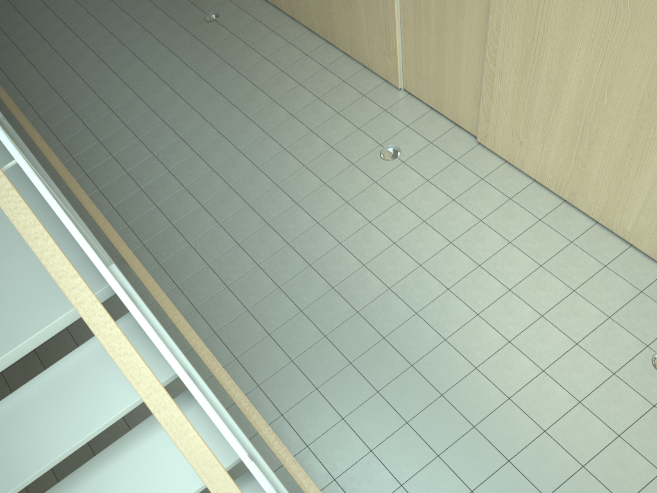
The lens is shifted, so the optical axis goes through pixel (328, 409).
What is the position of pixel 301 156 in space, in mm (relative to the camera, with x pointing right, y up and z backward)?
(-255, 2363, -5098)

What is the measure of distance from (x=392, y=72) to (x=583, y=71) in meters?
2.19

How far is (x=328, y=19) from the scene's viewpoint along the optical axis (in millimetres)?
5490

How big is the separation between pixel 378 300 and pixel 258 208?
1533 mm

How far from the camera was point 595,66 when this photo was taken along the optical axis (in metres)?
3.44

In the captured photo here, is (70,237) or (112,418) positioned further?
(70,237)

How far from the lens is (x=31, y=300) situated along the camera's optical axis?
273cm

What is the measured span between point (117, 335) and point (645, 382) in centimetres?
337

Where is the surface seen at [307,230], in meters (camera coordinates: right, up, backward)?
(-0.18, 1.55, -4.71)

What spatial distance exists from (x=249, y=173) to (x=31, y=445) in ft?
11.7

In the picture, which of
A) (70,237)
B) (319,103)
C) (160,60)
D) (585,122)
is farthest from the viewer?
(160,60)

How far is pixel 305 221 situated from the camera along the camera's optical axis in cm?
476

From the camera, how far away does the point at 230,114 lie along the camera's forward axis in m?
5.52

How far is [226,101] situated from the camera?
221 inches

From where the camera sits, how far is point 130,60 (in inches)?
244

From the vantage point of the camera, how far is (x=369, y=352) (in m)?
4.11

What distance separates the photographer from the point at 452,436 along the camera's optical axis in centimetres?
373

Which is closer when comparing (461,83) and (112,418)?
(112,418)

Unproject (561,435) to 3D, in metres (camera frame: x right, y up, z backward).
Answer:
(1.54, -0.17, -3.61)

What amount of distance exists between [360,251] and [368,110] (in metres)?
1.70

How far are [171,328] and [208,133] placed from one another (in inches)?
90.9

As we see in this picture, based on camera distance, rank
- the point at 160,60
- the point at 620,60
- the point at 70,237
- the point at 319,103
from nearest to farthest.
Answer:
1. the point at 70,237
2. the point at 620,60
3. the point at 319,103
4. the point at 160,60

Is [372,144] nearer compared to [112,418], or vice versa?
[112,418]
